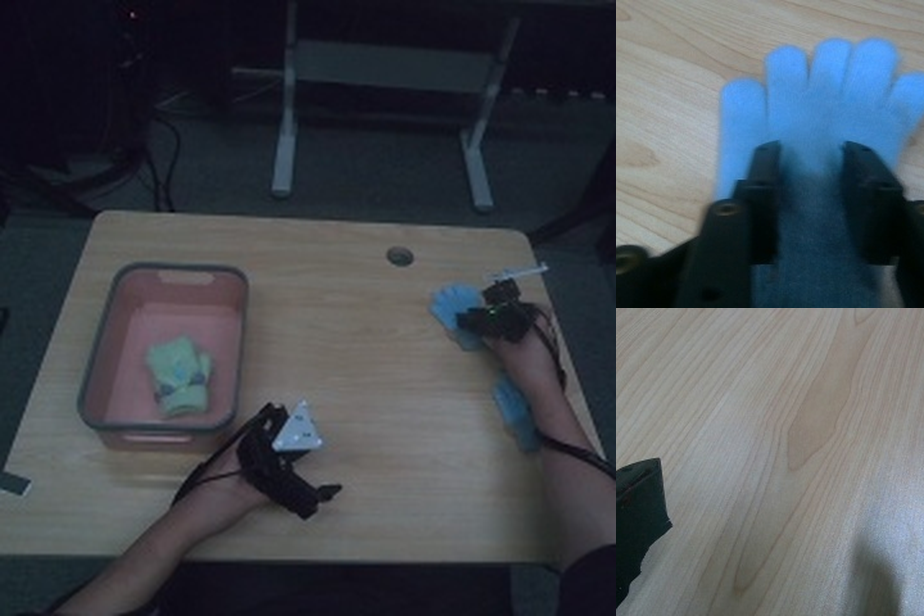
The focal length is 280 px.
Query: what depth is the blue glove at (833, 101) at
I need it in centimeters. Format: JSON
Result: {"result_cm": 10.8}
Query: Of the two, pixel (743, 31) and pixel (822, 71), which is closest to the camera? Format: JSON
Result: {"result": "pixel (822, 71)"}
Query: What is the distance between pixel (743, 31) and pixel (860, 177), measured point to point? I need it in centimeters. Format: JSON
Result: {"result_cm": 10.9}
